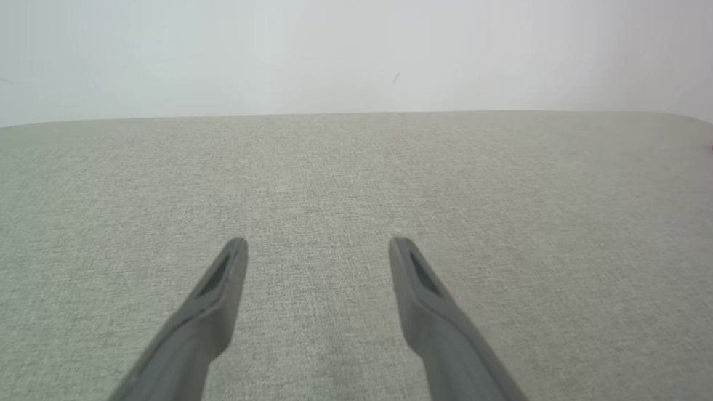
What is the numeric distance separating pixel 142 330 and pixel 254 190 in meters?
0.12

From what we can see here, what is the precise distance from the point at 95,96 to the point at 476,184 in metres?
0.55

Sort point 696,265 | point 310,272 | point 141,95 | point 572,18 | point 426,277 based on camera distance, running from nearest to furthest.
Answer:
1. point 426,277
2. point 310,272
3. point 696,265
4. point 141,95
5. point 572,18

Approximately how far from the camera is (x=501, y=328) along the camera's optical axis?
0.18 metres

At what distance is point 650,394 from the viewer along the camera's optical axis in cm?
16.8

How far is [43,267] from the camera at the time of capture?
0.560ft

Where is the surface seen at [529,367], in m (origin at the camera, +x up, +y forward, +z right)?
(-0.080, 0.168, 0.083)

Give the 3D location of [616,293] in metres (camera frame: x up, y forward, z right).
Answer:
(-0.054, 0.211, 0.150)

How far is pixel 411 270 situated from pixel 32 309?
0.19 meters

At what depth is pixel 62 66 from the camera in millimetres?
470

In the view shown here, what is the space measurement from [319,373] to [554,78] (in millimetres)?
704

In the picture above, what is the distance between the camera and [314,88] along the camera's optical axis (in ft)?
1.91

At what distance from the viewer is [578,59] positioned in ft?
2.19

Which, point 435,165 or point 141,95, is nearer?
point 435,165

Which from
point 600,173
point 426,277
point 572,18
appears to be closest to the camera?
point 426,277

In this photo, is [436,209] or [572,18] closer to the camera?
[436,209]

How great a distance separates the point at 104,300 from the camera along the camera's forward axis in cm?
16.0

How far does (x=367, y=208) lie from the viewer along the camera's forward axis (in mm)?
244

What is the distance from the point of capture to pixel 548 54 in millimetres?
649

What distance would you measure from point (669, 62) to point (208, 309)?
36.42 inches

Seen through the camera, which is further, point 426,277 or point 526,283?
point 526,283

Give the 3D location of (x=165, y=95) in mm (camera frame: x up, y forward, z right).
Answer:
(164, 527, -295)

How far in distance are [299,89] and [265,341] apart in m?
0.49
